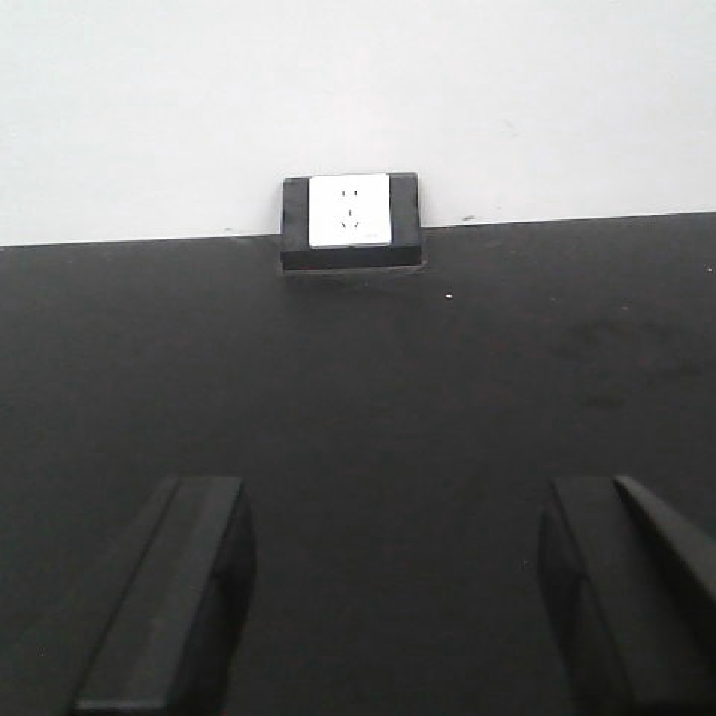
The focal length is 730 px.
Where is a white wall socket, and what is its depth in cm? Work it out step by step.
Position in the image: (349, 205)
Opposite edges: (309, 212), (390, 209)
Span in pixels = √((390 - 309)² + (212 - 209)²) = 81 px
True span ≈ 8.4 cm
Distance from the camera = focal length × true span / span in pixels = 730 × 8.4 / 81 = 75.7 cm
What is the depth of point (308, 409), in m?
0.583
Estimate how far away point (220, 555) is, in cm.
9.6
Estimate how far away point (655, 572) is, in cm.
9.1
